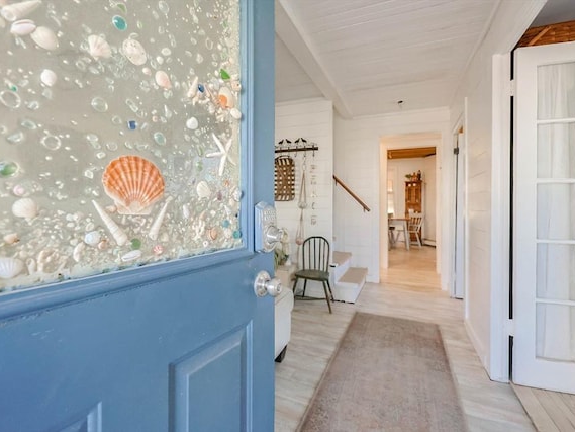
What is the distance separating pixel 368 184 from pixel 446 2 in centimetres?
261

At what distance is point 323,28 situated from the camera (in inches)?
84.1

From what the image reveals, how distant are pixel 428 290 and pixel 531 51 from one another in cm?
288

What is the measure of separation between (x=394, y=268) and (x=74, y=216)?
5257 millimetres

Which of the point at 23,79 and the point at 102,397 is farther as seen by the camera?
the point at 102,397

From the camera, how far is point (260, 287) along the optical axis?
760 mm

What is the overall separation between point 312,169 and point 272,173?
2.94 metres

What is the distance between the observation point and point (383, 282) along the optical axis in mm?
4212

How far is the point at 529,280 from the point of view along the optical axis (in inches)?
71.8

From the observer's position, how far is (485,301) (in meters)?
2.09

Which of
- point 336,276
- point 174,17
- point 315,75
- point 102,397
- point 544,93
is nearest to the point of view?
point 102,397

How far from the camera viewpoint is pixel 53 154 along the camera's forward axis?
1.26 feet

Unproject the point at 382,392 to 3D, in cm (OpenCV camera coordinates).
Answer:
(59, 109, 179)

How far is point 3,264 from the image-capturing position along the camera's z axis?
13.2 inches

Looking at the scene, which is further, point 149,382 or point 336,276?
point 336,276

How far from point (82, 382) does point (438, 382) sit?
214 centimetres

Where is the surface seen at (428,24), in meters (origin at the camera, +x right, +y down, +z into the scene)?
(1.03, -1.40, 2.11)

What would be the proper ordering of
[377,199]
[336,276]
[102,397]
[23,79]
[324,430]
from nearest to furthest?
[23,79] < [102,397] < [324,430] < [336,276] < [377,199]

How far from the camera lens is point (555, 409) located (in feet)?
5.40

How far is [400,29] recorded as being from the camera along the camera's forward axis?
217 centimetres

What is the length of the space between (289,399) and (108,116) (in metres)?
1.81

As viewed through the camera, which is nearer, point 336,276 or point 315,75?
point 315,75

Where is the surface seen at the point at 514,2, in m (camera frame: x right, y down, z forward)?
(1.27, -1.19, 1.63)
